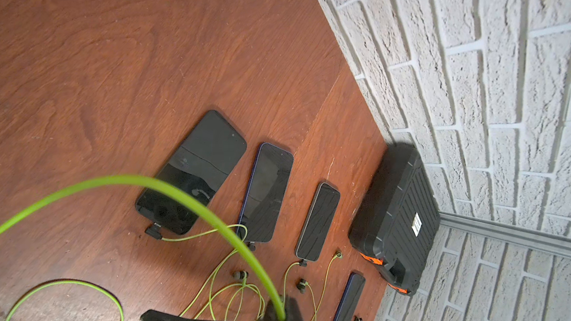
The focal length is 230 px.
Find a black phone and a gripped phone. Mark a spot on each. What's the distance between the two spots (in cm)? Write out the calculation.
Black phone: pixel (323, 209), depth ≈ 47.3 cm
Gripped phone: pixel (273, 163), depth ≈ 37.3 cm
Difference in the image plane ≈ 13.0 cm
Depth difference = 47.3 - 37.3 = 10.0 cm
Total distance = sqrt(difference in the image plane^2 + depth difference^2) = sqrt(13.0^2 + 10.0^2) = 16.4 cm
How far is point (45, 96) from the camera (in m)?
0.204
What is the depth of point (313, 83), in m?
0.416
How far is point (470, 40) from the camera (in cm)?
34.6
